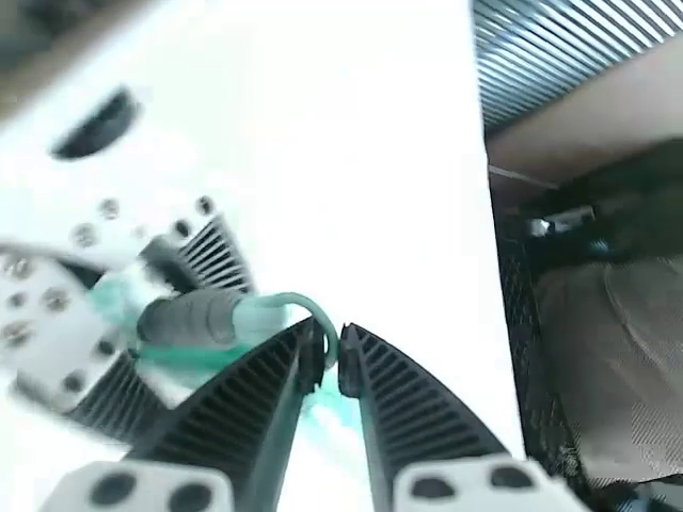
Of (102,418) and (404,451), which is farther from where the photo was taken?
(102,418)

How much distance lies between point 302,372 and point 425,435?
0.127 feet

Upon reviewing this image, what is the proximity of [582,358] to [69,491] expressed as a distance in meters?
0.724

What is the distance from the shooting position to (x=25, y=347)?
13.8cm

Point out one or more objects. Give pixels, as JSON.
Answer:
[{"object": "grey puller", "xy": [193, 316]}]

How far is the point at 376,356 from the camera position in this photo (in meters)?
0.118

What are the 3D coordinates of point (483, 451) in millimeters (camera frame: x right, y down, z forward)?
(27, 37, 89)

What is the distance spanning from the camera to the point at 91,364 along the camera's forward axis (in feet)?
0.477

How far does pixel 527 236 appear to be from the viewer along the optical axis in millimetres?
791

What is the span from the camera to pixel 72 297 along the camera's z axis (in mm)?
149

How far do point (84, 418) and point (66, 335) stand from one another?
0.025 m

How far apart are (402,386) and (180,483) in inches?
1.93

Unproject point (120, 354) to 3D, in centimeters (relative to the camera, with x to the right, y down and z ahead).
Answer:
(-6.7, 3.3, 15.1)

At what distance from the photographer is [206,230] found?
190 millimetres

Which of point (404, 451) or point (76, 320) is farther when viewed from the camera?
point (76, 320)

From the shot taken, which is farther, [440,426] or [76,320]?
[76,320]

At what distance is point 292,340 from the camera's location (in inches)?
5.00

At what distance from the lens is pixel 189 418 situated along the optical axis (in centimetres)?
9.4
